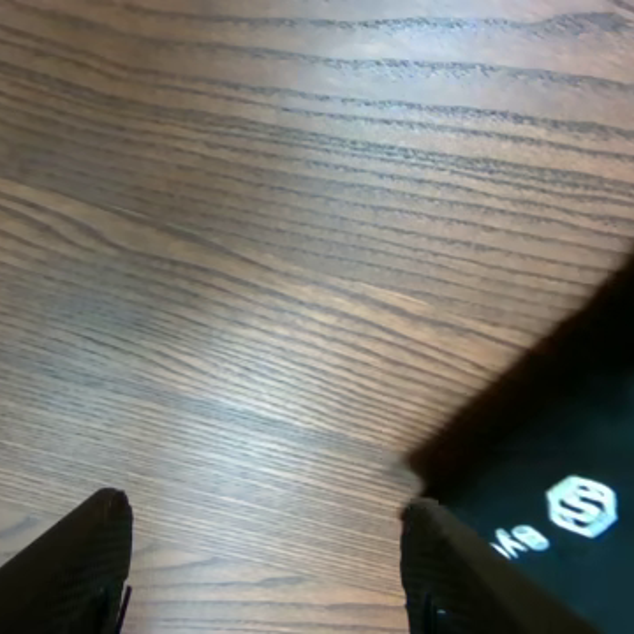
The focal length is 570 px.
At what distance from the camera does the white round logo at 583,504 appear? 23.4 centimetres
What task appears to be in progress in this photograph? Unclear; possibly approaching a dark object
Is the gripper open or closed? Open
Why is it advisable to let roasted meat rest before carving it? Resting helps the meat retain its juices when it is cut.
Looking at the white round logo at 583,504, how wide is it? 3.3 centimetres
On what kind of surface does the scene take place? A brown wood-grain surface
